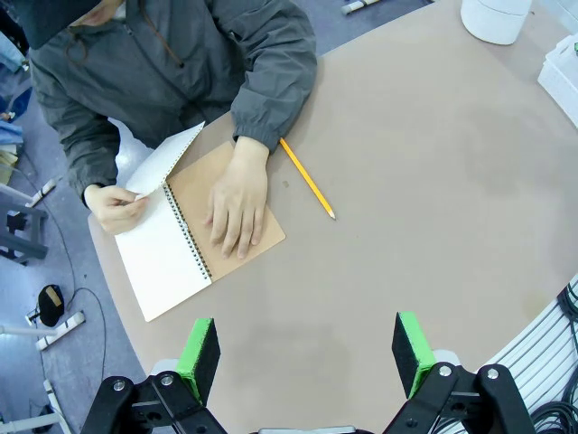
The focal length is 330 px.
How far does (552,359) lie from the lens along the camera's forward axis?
18.30 inches

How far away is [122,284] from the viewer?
53.5 centimetres

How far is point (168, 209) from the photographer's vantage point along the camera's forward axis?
546 mm

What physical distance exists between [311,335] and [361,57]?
498mm

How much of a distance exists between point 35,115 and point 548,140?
3.191 m

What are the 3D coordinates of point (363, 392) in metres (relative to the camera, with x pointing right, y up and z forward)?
(0.110, -0.247, 0.417)

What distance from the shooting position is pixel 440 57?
525 millimetres

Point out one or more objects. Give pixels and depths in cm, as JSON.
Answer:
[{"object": "grey sleeve", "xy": [272, 100], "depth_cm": 48.7}, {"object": "spiral notebook", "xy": [176, 252], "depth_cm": 52.4}]

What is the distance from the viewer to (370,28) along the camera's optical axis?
5.497 feet

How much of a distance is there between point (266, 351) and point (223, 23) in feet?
1.776

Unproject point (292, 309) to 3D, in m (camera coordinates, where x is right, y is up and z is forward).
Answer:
(0.007, -0.130, 0.468)

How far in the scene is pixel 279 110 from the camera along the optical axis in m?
0.491

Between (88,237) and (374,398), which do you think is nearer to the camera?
(374,398)

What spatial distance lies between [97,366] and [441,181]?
1794 mm

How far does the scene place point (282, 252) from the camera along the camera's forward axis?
1.617ft

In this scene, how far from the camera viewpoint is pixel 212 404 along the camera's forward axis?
1.485 ft

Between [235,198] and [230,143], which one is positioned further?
[230,143]

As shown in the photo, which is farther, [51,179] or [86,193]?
[51,179]
